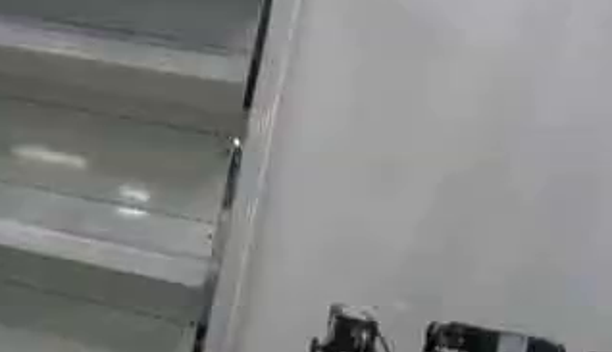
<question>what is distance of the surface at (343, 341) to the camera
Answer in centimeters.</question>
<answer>From where the picture was taken, the surface at (343, 341) is about 105.9 centimeters away.</answer>
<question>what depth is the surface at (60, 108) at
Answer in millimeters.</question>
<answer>Relative to the camera, the surface at (60, 108) sits at a depth of 1438 millimeters.</answer>
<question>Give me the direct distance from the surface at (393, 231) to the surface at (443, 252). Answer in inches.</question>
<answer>The segment joining the surface at (393, 231) and the surface at (443, 252) has a length of 5.1 inches.</answer>
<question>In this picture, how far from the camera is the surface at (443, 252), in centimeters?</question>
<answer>The surface at (443, 252) is at a depth of 159.7 centimeters.</answer>
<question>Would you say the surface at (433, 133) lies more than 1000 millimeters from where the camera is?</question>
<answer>Yes.</answer>
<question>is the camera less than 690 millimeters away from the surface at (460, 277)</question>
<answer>No.</answer>
